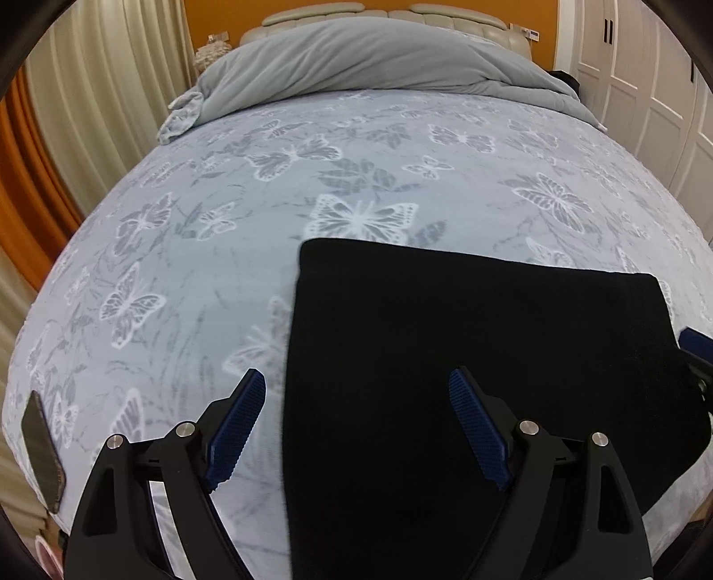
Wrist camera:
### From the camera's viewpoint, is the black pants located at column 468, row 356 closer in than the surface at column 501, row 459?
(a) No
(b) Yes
a

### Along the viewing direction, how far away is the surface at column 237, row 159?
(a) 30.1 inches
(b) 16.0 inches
b

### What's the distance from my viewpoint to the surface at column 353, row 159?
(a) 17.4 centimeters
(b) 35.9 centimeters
b

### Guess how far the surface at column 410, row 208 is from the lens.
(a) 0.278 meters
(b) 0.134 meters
a

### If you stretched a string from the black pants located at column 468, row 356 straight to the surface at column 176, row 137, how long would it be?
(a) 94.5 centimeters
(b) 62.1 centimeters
a

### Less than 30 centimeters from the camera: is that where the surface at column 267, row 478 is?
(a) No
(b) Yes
b

